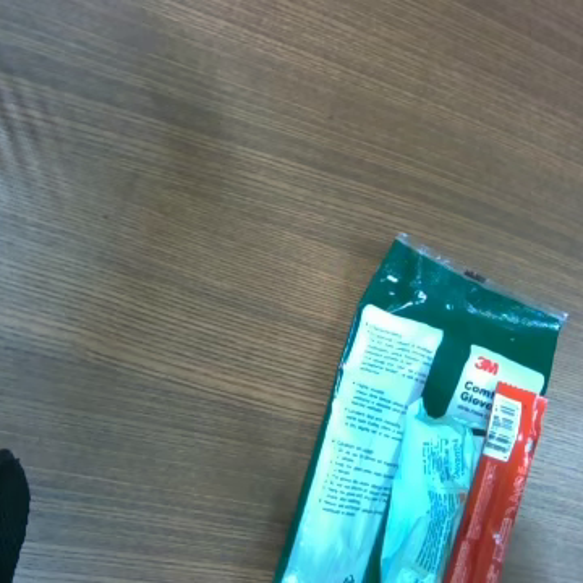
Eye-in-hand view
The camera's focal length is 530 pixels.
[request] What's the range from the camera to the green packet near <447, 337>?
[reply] 31.5 cm
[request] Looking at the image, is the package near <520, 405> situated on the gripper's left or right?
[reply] Right
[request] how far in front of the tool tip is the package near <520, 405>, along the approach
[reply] 18.9 cm
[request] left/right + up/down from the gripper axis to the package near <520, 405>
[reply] Right by 12.0 cm and down by 13.2 cm
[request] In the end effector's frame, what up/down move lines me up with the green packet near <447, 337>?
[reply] Down by 9.0 cm
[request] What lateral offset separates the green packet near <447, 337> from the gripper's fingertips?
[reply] Right by 7.3 cm
